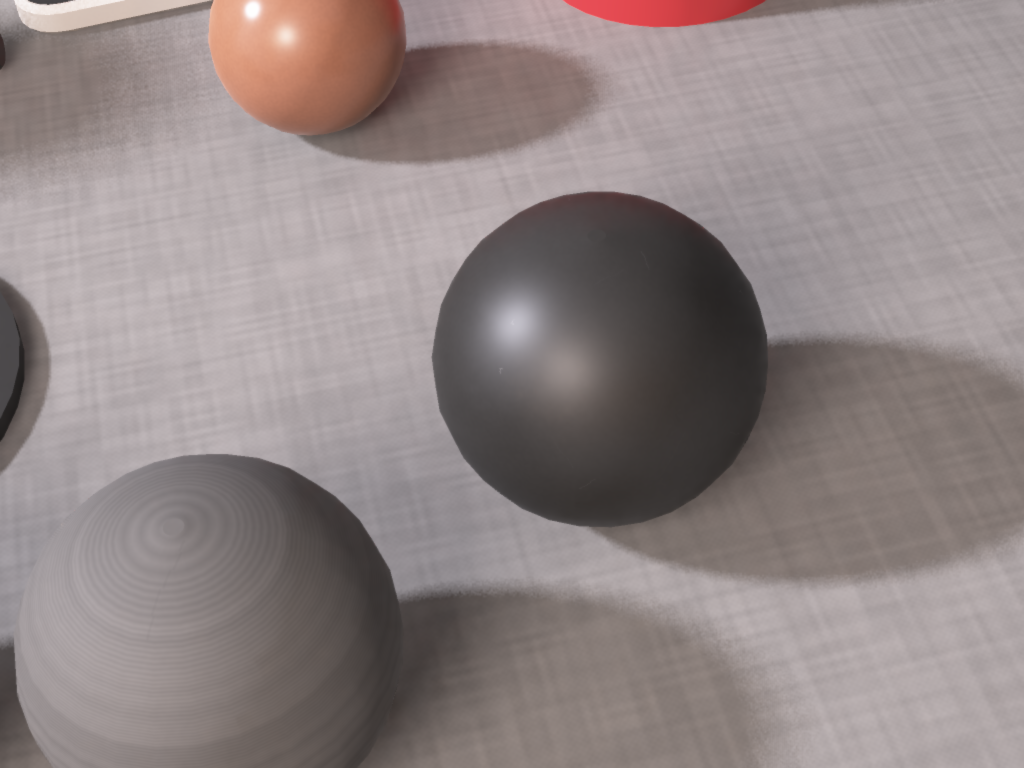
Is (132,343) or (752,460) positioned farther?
(132,343)

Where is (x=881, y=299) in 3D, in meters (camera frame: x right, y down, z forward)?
(0.073, -0.017, 0.329)

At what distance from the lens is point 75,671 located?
223 millimetres

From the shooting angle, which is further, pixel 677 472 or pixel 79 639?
pixel 677 472

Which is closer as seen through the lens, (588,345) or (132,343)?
(588,345)

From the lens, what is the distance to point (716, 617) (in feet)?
0.918

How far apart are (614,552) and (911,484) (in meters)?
0.055

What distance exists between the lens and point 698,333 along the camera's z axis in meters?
0.258

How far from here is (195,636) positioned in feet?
0.721

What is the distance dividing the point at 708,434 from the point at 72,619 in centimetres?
10.1

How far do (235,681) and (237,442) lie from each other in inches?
3.83

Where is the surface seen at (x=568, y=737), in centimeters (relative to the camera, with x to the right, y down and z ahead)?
(0.9, 5.7, 26.6)

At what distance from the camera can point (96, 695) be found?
0.727ft

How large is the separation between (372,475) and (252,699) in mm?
88

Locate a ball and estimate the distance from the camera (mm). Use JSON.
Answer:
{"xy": [600, 359], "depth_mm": 254}

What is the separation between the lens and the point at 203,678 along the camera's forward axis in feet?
0.720

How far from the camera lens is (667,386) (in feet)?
0.840

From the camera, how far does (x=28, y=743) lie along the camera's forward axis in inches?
10.65
